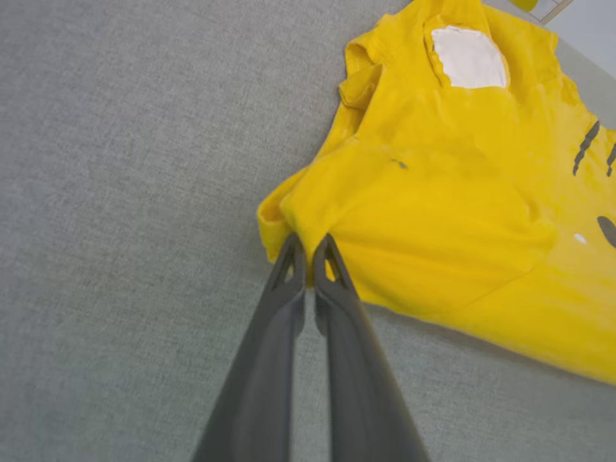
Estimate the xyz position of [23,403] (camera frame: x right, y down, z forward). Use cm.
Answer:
(-11.7, 7.2, 12.1)

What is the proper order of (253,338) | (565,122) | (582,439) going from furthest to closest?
(565,122) > (582,439) > (253,338)

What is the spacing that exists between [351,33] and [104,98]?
0.527 ft

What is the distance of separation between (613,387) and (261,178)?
11.23 inches

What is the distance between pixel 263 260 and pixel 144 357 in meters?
0.068

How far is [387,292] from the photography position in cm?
15.7

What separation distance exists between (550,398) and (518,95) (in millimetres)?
216

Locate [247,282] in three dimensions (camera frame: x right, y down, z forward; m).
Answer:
(-0.029, 0.025, 0.153)

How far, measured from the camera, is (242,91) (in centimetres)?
17.2

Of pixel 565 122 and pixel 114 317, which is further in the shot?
pixel 565 122

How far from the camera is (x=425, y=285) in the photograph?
0.162m

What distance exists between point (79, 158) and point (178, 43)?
0.084m

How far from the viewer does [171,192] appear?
5.87 inches

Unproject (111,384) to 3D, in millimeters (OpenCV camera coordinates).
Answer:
(-84, 66, 132)

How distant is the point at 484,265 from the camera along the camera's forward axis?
0.568 feet

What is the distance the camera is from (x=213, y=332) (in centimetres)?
14.5

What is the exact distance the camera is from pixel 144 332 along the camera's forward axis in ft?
0.450

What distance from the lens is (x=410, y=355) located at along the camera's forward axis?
174mm

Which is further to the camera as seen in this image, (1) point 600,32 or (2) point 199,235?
(1) point 600,32

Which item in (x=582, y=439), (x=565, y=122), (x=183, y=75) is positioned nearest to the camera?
(x=183, y=75)

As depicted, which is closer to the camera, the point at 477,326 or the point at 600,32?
the point at 477,326

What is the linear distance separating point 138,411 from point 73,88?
0.156 meters

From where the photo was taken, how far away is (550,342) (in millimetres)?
187
